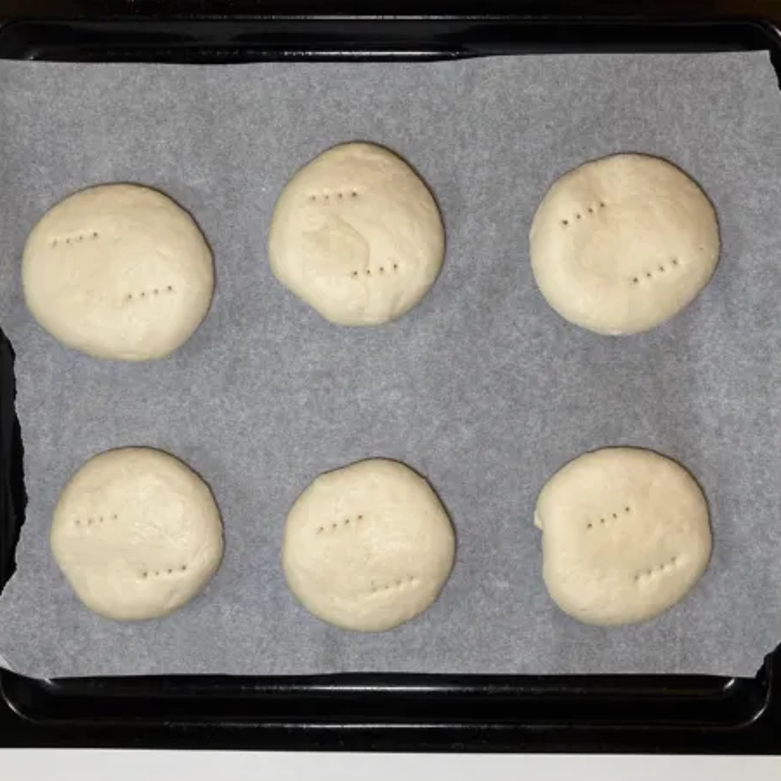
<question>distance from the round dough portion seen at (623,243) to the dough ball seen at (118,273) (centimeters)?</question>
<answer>24.9</answer>
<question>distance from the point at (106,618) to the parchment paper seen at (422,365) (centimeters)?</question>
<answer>20.8</answer>
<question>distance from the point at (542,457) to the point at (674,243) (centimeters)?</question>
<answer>12.7</answer>
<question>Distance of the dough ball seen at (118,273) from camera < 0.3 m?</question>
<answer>no</answer>
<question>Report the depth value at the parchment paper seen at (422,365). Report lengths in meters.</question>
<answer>0.646</answer>
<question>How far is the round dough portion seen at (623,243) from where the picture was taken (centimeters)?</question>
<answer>62.0</answer>
